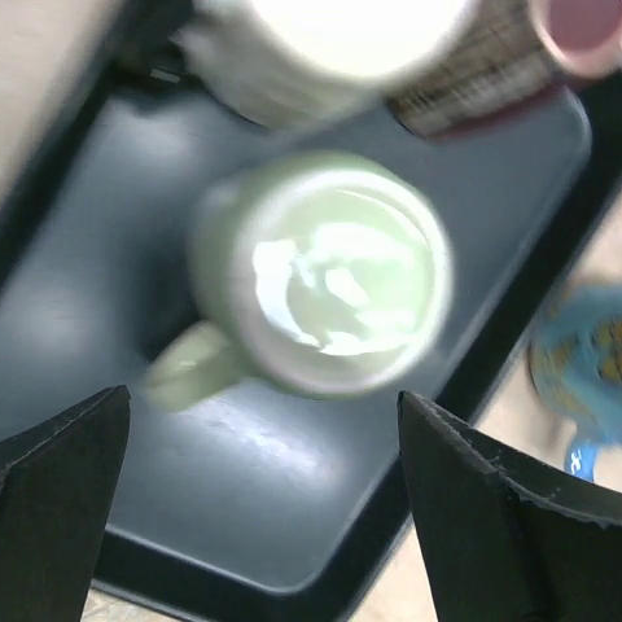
To start with the rightmost of the two items in the image, which should the arm pick up, the blue mug seen at (x=613, y=349) or the white mug seen at (x=290, y=64)?
=> The blue mug
Moving rightward in the image from the white mug seen at (x=290, y=64), is the gripper heading toward or away from the blue mug seen at (x=613, y=349)?
=> Toward
